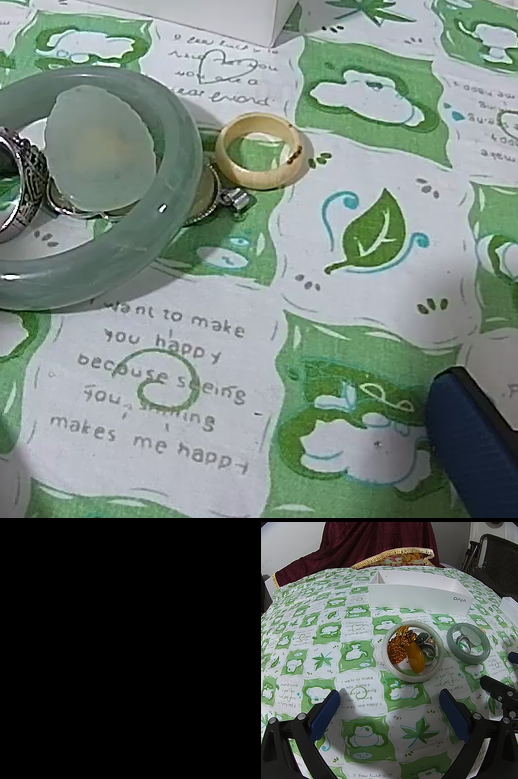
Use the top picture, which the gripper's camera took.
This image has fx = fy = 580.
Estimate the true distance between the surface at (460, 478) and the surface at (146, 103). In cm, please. 11.1 centimeters.
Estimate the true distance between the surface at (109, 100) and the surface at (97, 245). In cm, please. 4.4 centimeters.
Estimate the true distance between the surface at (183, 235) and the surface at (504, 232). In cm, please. 8.3 centimeters.
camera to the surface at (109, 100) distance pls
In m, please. 0.140 meters.
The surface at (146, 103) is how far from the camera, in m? 0.138 meters.
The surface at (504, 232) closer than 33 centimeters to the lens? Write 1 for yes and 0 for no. 1
